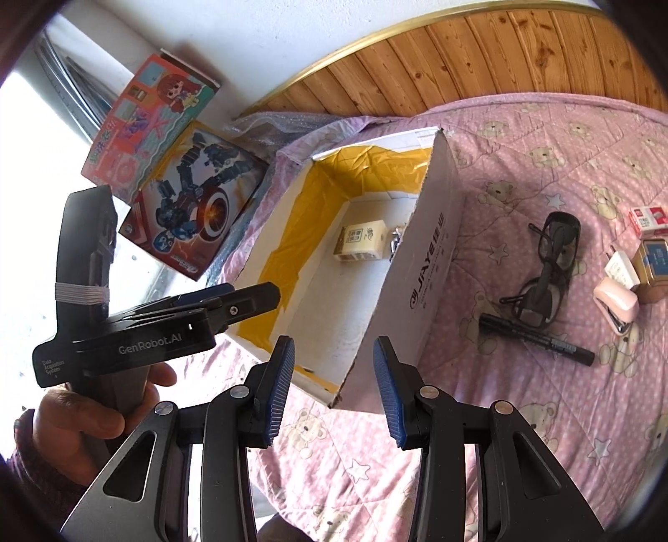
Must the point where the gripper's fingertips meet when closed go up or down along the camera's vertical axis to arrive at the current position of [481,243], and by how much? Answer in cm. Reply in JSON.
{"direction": "up", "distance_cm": 7.7}

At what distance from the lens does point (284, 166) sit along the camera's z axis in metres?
0.694

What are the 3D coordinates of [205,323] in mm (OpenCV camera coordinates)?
(-58, 22, 108)

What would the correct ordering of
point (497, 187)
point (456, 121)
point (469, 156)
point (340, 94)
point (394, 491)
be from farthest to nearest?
point (340, 94) → point (456, 121) → point (469, 156) → point (497, 187) → point (394, 491)

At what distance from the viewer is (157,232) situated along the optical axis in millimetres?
642

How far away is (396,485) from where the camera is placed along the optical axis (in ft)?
0.616

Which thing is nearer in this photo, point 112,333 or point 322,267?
point 112,333

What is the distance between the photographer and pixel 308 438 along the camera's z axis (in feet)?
0.901

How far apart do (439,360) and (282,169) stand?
0.658 meters

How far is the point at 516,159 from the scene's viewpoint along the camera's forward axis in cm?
29.1

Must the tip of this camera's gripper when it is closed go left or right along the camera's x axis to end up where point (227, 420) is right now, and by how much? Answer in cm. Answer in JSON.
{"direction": "left", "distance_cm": 3.2}

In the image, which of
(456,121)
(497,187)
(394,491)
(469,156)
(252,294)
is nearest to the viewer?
(252,294)

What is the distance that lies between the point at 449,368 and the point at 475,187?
25.7cm

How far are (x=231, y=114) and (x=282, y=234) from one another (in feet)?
2.373

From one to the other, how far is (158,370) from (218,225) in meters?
0.668

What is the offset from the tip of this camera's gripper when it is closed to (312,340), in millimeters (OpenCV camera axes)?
(-27, 54, 228)

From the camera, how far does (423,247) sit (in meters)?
0.215

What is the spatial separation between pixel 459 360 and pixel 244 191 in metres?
0.750

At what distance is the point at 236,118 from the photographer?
2.575 feet

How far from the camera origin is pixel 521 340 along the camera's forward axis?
19.5cm

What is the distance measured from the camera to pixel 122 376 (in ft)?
0.367

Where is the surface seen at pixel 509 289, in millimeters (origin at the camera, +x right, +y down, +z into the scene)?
(191, 13, 227)

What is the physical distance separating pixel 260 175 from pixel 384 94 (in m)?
0.460

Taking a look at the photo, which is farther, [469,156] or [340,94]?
[340,94]

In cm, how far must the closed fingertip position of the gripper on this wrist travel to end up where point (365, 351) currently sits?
4.9

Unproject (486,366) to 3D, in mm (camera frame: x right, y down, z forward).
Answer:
(151, 87, 206)

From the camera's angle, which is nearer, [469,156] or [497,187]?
[497,187]
